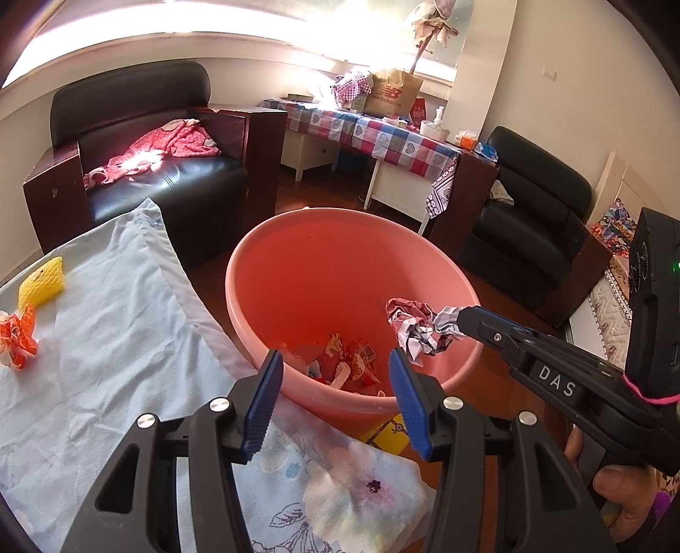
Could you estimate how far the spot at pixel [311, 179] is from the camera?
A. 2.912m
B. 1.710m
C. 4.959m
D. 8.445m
B

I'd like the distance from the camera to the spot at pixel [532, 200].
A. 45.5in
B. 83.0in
A

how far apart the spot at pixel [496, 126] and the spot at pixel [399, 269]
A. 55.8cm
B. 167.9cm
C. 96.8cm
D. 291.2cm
B

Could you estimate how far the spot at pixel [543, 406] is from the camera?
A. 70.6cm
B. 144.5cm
A

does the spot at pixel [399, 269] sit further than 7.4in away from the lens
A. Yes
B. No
A

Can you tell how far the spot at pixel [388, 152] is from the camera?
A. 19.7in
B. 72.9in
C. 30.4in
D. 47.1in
D

